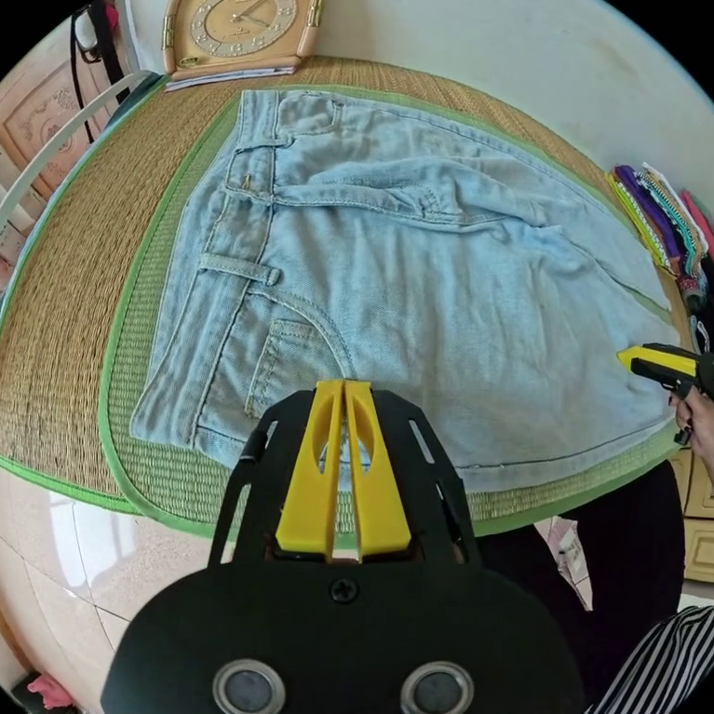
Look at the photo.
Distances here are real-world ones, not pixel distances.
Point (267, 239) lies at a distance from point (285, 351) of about 116 mm.
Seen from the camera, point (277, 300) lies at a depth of 214 mm.
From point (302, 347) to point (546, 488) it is 282 mm.
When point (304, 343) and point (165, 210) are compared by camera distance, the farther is point (165, 210).
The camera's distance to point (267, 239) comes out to 230 mm.
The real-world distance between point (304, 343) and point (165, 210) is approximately 256 mm.
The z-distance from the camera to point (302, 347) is 205 mm.
